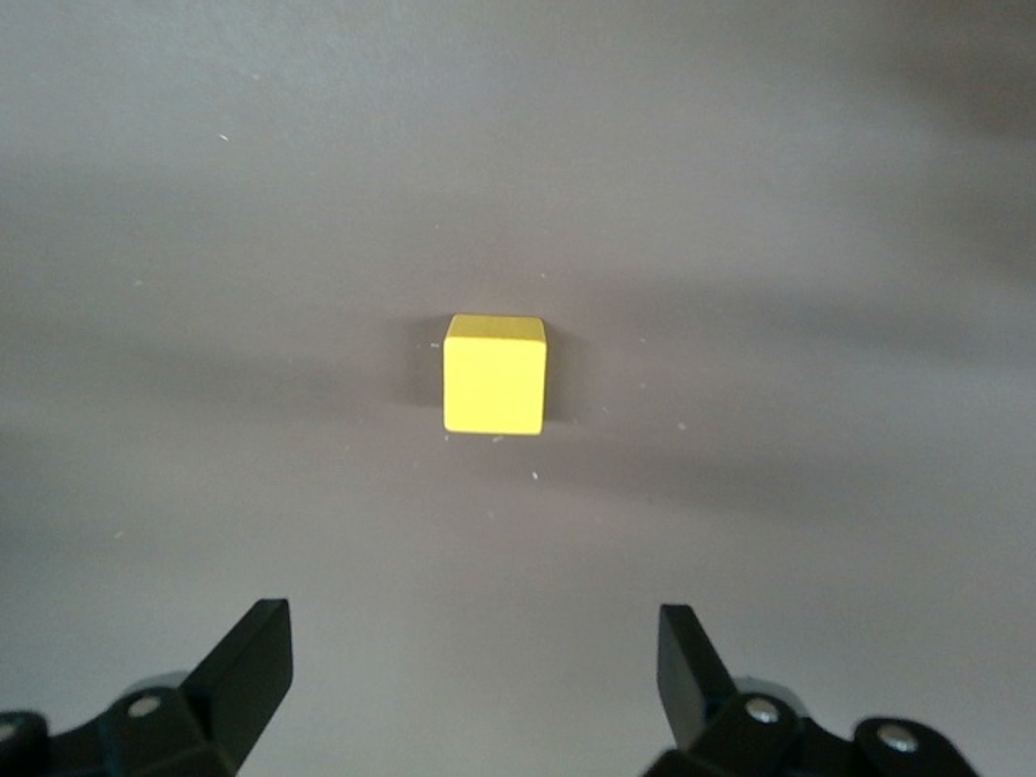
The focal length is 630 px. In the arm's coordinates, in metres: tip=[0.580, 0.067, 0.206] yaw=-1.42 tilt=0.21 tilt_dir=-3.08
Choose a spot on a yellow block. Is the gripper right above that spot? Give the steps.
Yellow block: at (494, 355)
Going straight down, the gripper lands at: (503, 404)
Gap right in the image ≈ -0.004 m
Gap up in the image ≈ 0.026 m
Image right, in the arm's axes = (cos(yaw), sin(yaw)) = (cos(-1.42), sin(-1.42)) = (0.150, -0.989)
Image up, in the arm's axes = (-sin(yaw), cos(yaw)) = (0.989, 0.150)
Move = gap right * image right + gap up * image up = -0.004 * (0.150, -0.989) + 0.026 * (0.989, 0.150) = (0.025, 0.008) m
Goal = tip + move = (0.580, 0.067) + (0.025, 0.008) = (0.605, 0.075) m
Length of the move = sqrt(0.025^2 + 0.008^2) = 0.026 m
Lined up (within 0.02 m)? 0.026 >= 0.02, so no
